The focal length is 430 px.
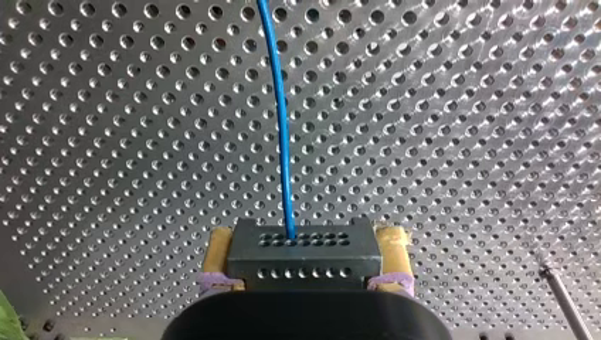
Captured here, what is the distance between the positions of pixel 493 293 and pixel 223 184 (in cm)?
29.5

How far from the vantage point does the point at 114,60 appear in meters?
0.29

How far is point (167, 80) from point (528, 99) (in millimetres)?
250

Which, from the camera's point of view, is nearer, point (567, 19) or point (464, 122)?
point (567, 19)

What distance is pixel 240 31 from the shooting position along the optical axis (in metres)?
0.27

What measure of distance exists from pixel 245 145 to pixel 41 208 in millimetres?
198

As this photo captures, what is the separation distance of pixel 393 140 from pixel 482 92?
0.226 feet

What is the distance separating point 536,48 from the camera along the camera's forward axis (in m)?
0.28

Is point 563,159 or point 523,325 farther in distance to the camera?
point 523,325

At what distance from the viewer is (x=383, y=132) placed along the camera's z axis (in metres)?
0.32

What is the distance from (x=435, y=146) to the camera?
12.79 inches

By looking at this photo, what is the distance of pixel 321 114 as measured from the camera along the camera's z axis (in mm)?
312

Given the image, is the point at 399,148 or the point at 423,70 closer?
the point at 423,70

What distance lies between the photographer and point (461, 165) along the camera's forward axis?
33.5cm

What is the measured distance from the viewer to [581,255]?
1.307ft

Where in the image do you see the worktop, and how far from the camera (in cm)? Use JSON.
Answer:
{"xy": [107, 142], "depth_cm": 32.9}

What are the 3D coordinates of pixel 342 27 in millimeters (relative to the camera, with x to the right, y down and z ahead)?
(25, -98, 270)

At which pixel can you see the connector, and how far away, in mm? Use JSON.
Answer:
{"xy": [301, 251], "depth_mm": 113}

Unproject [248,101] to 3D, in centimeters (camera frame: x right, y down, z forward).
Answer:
(-3.8, -5.8, 30.5)
